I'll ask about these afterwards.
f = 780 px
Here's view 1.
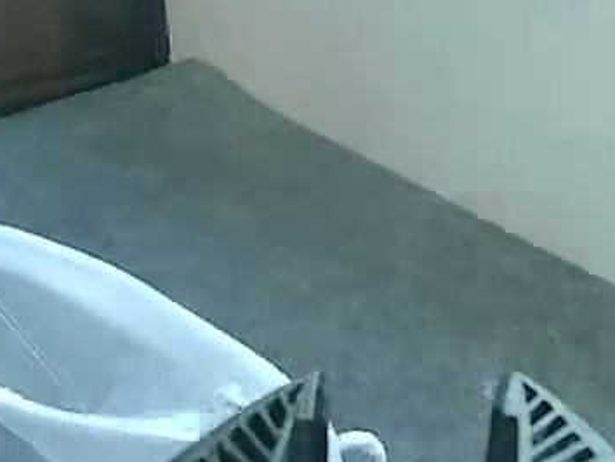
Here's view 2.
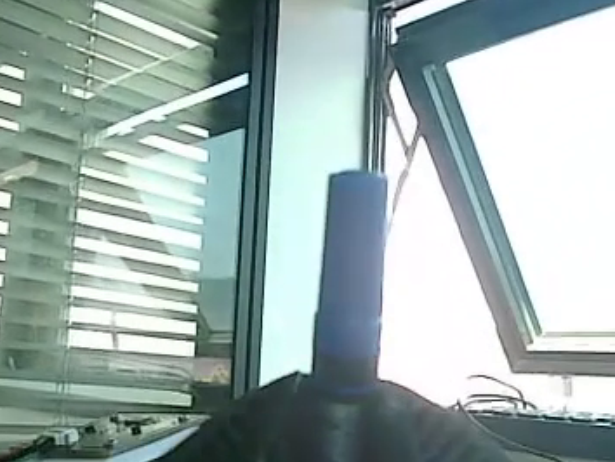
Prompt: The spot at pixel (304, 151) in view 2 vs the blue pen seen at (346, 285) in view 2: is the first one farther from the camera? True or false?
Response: True

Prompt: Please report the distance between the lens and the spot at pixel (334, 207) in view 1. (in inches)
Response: Around 23.0 inches

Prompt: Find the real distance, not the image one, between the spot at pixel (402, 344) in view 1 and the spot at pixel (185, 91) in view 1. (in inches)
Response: Around 14.6 inches

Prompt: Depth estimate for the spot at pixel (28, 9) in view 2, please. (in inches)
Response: Around 29.2 inches

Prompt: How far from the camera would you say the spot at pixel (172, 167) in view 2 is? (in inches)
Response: Around 31.7 inches

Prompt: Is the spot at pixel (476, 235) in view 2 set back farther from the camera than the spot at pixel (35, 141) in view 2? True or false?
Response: True

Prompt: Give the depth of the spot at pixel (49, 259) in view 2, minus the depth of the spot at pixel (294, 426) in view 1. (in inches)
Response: 24.6 inches

